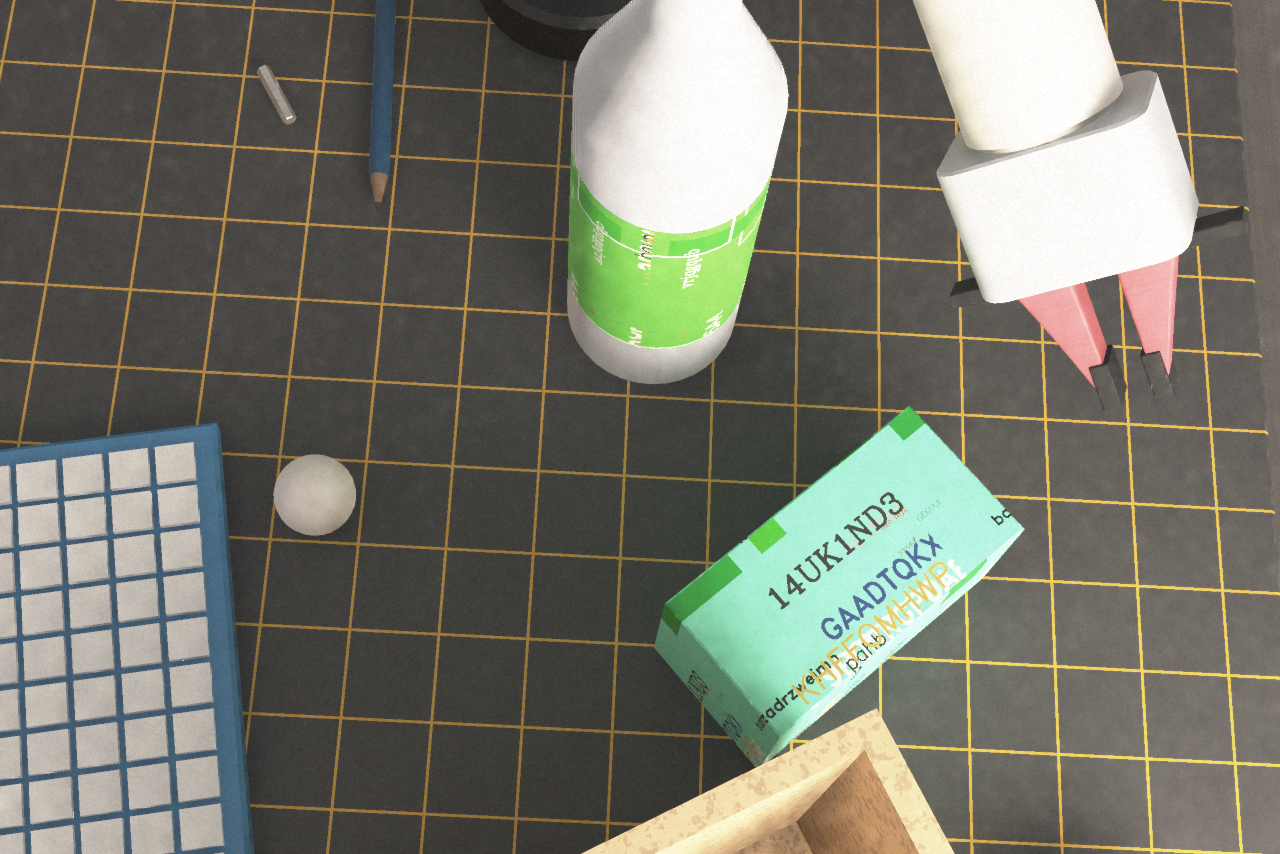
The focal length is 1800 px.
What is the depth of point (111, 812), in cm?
70.6
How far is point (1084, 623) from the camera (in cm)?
76.7
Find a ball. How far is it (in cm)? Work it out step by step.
Pixel: (314, 494)
Edge pixels: (286, 524), (343, 466)
Apparent span = √((343 − 286)² + (524 − 466)²) = 81 px
Real span ≈ 3.3 cm
Distance from the camera = focal length × real span / apparent span = 1800 × 3.3 / 81 = 73.3 cm
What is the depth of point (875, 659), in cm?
69.9
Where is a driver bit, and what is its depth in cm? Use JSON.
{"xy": [276, 94], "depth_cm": 82.9}
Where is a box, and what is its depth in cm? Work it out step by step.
Pixel: (833, 585)
Edge pixels: (697, 698), (967, 468)
Apparent span = √((967 − 697)² + (698 − 468)²) = 355 px
Real span ≈ 14.3 cm
Distance from the camera = focal length × real span / apparent span = 1800 × 14.3 / 355 = 72.5 cm
